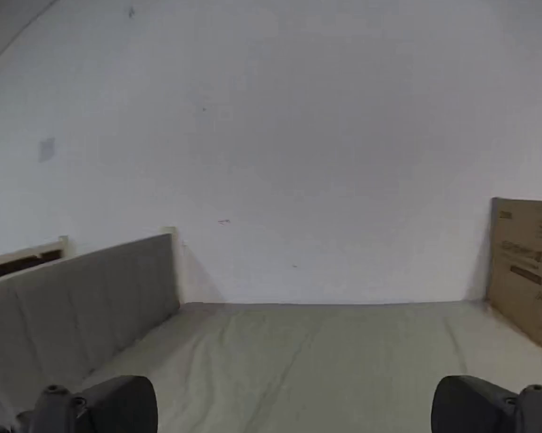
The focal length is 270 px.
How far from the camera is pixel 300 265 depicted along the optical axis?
1.16 m

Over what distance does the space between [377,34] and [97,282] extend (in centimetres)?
150.5

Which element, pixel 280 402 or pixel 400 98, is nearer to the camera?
pixel 280 402

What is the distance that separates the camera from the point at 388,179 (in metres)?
1.06

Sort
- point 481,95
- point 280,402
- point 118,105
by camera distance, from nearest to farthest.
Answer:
point 280,402
point 481,95
point 118,105

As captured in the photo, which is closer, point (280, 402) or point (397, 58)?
point (280, 402)

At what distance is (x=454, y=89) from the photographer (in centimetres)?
95.7

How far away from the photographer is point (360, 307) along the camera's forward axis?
105.7 centimetres

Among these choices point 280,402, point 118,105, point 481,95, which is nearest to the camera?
point 280,402

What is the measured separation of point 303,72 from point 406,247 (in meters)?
0.90

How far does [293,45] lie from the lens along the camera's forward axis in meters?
1.11

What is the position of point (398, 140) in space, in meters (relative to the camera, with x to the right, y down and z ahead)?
(0.533, -0.340, 1.041)

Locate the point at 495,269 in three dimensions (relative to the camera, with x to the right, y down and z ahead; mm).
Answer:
(1013, 202, 917)

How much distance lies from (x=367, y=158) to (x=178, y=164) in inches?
34.12

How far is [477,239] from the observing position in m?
0.98

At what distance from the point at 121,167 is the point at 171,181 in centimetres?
35.2

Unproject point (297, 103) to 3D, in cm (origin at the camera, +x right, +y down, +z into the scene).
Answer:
(10.9, -50.1, 112.4)

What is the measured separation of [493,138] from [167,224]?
1.61 metres

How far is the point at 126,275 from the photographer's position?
871 millimetres

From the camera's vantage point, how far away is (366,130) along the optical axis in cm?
106.9

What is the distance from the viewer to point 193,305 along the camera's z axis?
3.958 ft

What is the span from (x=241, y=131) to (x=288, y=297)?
78.0cm
